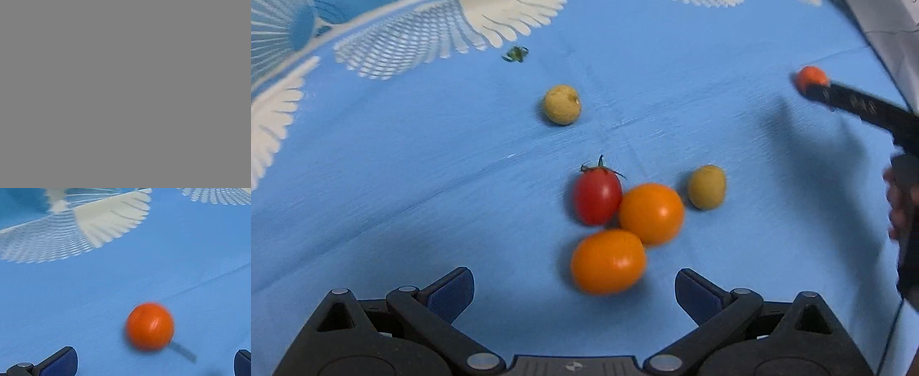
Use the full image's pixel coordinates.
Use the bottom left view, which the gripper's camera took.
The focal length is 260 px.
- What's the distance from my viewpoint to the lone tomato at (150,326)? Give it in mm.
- Roughly 179 mm.
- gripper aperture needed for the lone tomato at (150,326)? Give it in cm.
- Roughly 3.7 cm.
